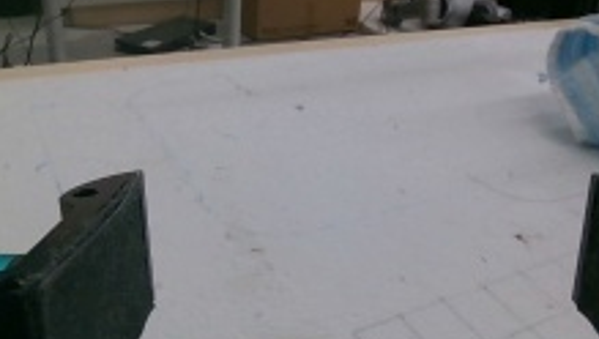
Q: Does the surface at (526, 159) lie beyond 60 centimeters of the camera? True or false?
A: False.
Q: How far from the camera would you say the surface at (408, 151) is?
A: 31.9 centimeters.
Q: I need to know which is nearer the camera, the surface at (452, 121) or the surface at (501, 285).
A: The surface at (501, 285).
Q: What depth does the camera see the surface at (313, 315) at?
A: 20.5 centimeters.
Q: how far away is the surface at (263, 23) from the camera in this shot
A: 247.6 centimeters.
Q: Give the depth of the surface at (559, 195) relative to the camera.
A: 29.1 centimeters.
Q: I'm wondering how far the surface at (452, 121) is from the surface at (501, 285).
A: 15.4 centimeters.
